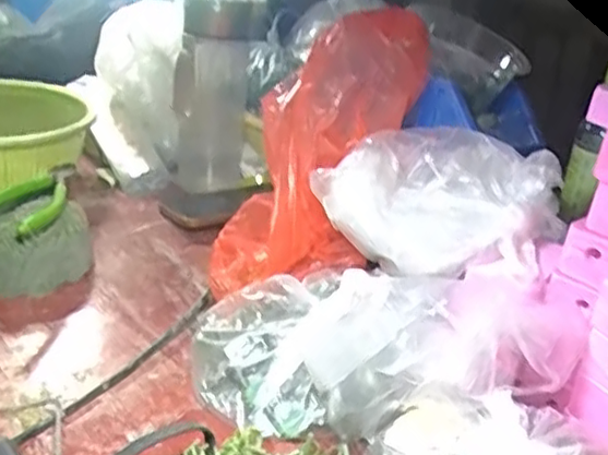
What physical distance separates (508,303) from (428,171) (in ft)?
0.468

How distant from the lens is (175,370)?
47.3 cm

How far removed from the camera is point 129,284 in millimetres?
569

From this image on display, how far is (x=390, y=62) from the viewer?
1.719 feet

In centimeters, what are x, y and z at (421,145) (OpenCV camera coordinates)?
(8.4, -5.8, 51.3)

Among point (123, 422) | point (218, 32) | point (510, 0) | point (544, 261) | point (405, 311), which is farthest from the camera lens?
point (510, 0)

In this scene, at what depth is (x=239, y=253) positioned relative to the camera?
1.819ft

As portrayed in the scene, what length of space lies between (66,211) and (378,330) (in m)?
0.307

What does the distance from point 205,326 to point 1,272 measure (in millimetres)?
168

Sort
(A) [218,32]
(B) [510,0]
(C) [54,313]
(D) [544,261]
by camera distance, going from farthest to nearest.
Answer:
(B) [510,0] → (A) [218,32] → (C) [54,313] → (D) [544,261]

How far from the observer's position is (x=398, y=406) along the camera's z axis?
15.77 inches

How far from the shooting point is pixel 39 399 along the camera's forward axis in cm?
42.9

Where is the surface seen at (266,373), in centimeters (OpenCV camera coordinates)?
(-2.2, 8.9, 43.6)

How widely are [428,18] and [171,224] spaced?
304mm

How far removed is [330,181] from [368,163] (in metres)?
0.028

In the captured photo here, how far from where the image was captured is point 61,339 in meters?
0.493

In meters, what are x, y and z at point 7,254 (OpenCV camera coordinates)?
(-0.214, 0.020, 0.518)

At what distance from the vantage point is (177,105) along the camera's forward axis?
0.732 meters

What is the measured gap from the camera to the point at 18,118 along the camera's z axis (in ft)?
2.549

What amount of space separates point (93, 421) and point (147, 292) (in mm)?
148

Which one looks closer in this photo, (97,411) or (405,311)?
(405,311)

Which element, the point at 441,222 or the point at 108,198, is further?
the point at 108,198

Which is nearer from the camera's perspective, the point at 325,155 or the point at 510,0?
the point at 325,155
